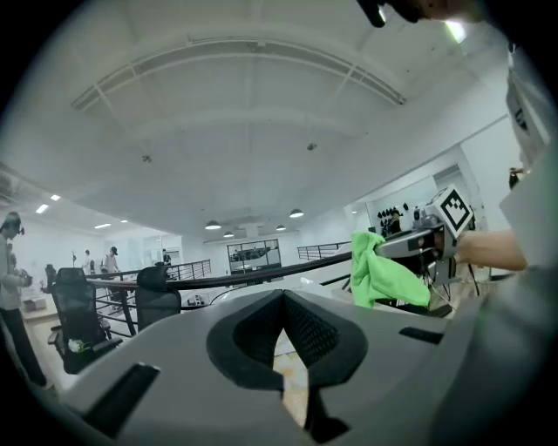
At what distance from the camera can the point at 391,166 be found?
235.7 cm

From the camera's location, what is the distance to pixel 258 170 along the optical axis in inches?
136.73

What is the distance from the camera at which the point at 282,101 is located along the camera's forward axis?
6.255 ft

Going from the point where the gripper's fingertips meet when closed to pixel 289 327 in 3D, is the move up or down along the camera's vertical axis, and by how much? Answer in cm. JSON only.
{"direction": "down", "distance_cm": 3.1}

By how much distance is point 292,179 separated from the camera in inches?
158.55

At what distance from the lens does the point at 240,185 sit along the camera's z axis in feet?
12.666

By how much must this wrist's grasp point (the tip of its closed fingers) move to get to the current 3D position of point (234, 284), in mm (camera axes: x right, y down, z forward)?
(-368, 414, 825)

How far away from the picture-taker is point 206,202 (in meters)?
4.130

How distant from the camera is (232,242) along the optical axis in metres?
6.891

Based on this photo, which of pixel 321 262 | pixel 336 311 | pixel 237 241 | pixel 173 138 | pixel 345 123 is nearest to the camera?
pixel 336 311

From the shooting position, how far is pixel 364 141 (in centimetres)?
275.4

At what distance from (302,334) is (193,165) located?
12.294ft

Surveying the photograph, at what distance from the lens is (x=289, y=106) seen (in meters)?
2.022

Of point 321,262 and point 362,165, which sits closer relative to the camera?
point 321,262

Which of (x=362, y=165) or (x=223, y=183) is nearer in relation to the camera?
(x=362, y=165)

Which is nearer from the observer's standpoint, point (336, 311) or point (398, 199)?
point (336, 311)

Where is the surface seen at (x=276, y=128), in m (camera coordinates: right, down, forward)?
(-0.082, -2.033, 2.431)

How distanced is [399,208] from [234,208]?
6.128 metres

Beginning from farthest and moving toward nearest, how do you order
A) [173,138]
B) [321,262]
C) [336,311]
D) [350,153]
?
[350,153] → [173,138] → [321,262] → [336,311]

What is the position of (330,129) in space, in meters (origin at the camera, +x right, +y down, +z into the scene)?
(1.155, -2.228, 2.590)

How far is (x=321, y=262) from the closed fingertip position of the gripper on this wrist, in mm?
1148

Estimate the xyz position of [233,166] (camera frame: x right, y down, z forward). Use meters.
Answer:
(-1.238, -1.501, 3.170)

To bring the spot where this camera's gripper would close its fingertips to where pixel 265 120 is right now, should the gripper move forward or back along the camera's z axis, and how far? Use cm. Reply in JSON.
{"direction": "forward", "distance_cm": 211.3}

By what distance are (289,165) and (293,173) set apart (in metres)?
0.396

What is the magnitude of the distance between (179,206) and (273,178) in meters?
3.165

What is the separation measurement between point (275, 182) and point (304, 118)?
2.102 metres

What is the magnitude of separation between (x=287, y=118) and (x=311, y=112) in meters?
0.521
